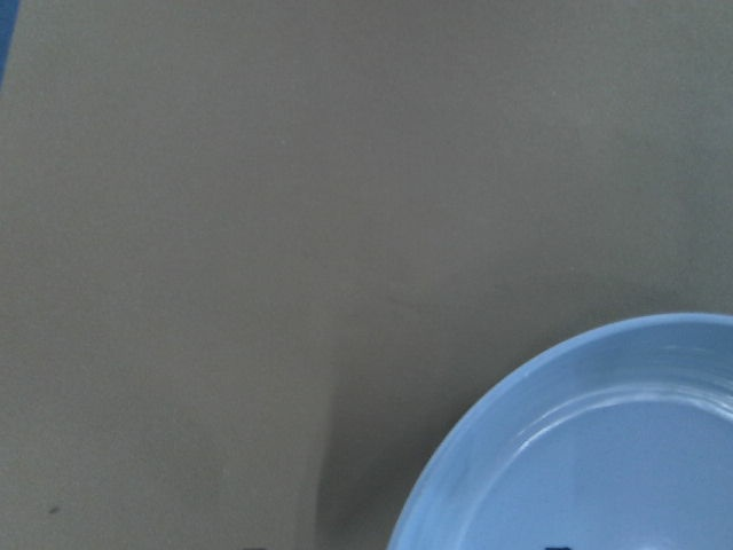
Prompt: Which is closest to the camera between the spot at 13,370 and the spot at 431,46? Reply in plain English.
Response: The spot at 13,370 is closest.

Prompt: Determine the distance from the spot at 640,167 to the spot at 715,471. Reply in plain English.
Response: Around 4.3 inches, point to point.

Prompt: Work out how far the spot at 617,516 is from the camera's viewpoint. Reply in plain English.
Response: Its depth is about 6.9 inches.

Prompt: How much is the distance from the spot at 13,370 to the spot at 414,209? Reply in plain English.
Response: Looks like 5.4 inches.

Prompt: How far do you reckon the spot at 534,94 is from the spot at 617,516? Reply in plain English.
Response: That's roughly 5.8 inches.

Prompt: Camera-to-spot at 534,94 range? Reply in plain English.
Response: 7.6 inches, roughly.

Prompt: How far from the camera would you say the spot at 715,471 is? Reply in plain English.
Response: Somewhere near 7.1 inches.

